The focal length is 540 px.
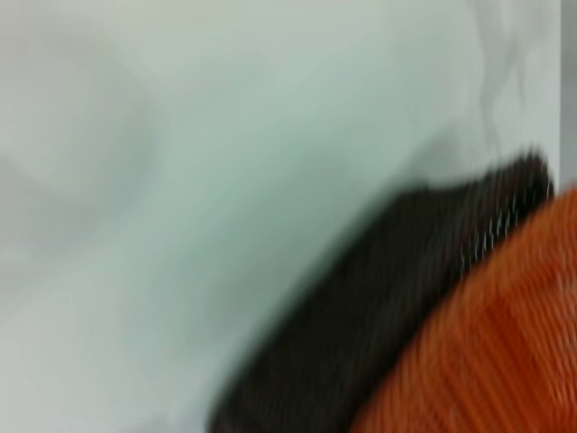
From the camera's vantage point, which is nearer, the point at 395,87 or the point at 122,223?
the point at 122,223

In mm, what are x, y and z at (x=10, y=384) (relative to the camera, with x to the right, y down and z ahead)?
(-111, 65, 214)

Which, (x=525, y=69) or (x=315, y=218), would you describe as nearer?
(x=315, y=218)

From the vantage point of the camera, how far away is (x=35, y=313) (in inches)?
8.58

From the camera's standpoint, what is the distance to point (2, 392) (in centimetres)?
21.2

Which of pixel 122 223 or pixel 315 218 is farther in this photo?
pixel 315 218

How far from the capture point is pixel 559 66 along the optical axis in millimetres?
573

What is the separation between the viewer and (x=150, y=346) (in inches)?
10.39

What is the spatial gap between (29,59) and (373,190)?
0.239m

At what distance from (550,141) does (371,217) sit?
1.064 ft

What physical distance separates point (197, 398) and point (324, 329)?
81mm

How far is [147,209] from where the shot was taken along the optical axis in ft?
0.817

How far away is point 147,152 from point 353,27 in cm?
16.0

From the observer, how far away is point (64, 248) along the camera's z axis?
0.732 feet

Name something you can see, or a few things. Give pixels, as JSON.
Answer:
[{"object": "orange weave", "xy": [505, 334]}, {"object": "dark brown weave", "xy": [379, 298]}]

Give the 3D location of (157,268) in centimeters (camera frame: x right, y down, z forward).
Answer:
(-6.5, 2.4, 25.9)

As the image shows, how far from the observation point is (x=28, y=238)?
0.695ft

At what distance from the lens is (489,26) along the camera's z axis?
1.483 feet
